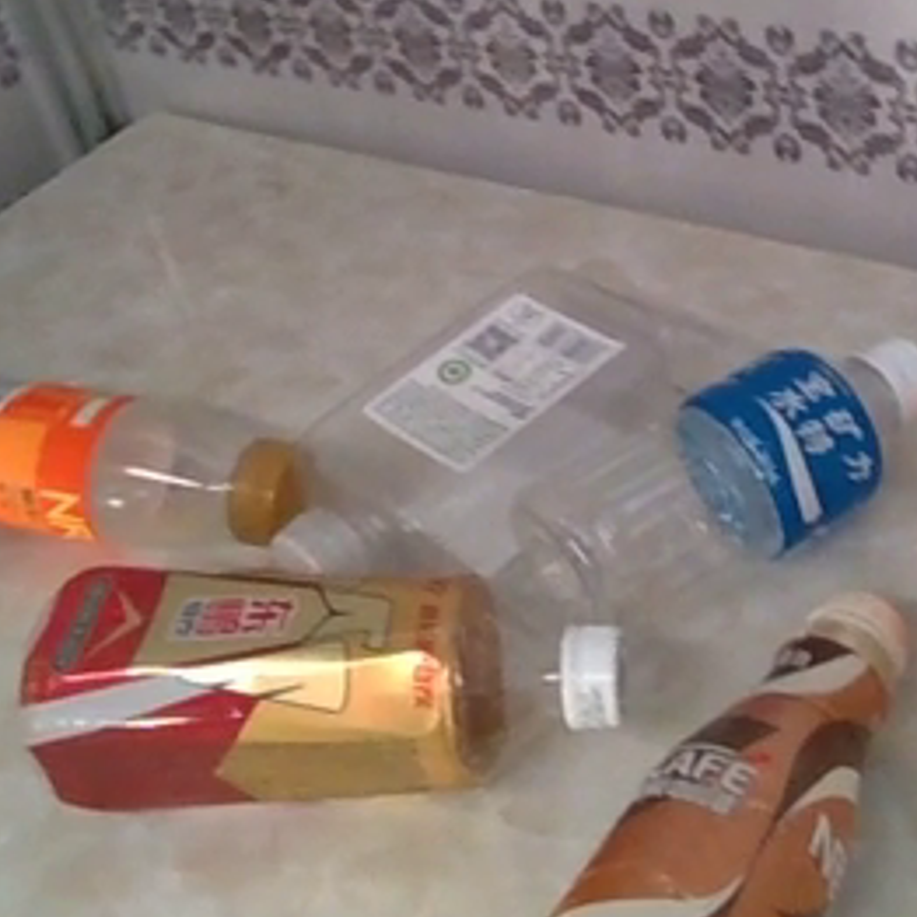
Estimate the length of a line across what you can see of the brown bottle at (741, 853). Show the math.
Physical size ≈ 5.6 cm
Edges: (634, 799), (831, 898)
Apparent size = √((831 - 634)² + (898 - 799)²) = 220 px
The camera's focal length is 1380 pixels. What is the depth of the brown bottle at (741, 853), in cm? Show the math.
Distance from the camera = focal length · physical size / apparent size = 1380 · 5.6 / 220 = 35.1 cm
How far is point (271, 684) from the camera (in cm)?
40.5
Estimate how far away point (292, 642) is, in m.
0.41
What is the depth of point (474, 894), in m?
0.40
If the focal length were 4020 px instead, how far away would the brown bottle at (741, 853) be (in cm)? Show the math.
Distance from the camera = focal length · physical size / apparent size = 4020 · 5.6 / 220 = 102.3 cm
